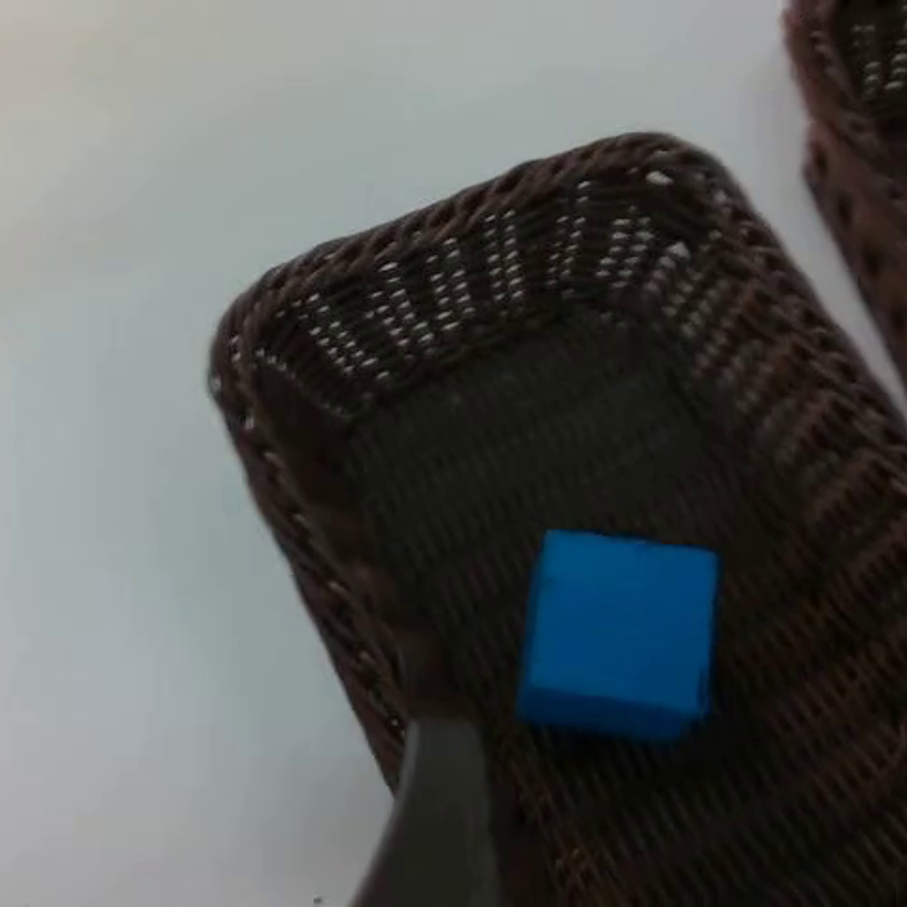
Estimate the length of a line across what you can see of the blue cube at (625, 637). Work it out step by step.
True size: about 5.3 cm
Opposite edges: (526, 626), (714, 647)
Size in pixels = sqrt((714 - 526)^2 + (647 - 626)^2) = 189 px
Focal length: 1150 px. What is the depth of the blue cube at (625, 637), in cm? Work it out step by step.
Depth = focal length * true size / size in pixels = 1150 * 5.3 / 189 = 32.2 cm
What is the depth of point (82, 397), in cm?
44.2
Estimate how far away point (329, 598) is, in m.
0.344
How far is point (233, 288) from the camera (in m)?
0.461
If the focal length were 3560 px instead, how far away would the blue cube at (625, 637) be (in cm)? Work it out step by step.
Depth = focal length * true size / size in pixels = 3560 * 5.3 / 189 = 99.8 cm
